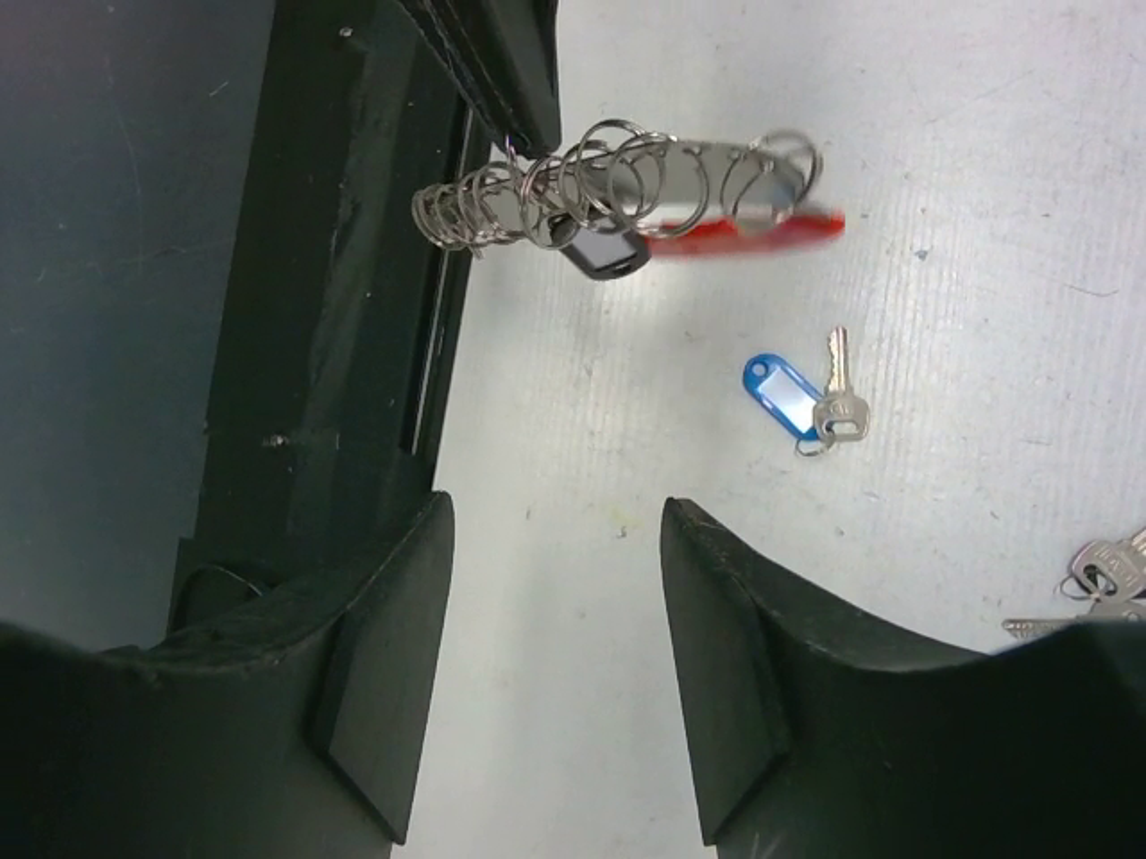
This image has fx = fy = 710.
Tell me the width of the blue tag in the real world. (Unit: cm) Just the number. 2.2
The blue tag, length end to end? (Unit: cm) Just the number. 4.0
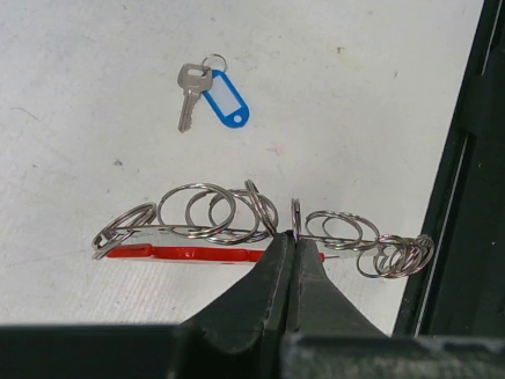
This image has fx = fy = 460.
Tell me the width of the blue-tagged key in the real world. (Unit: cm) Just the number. 2.2
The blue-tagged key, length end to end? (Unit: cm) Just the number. 3.9
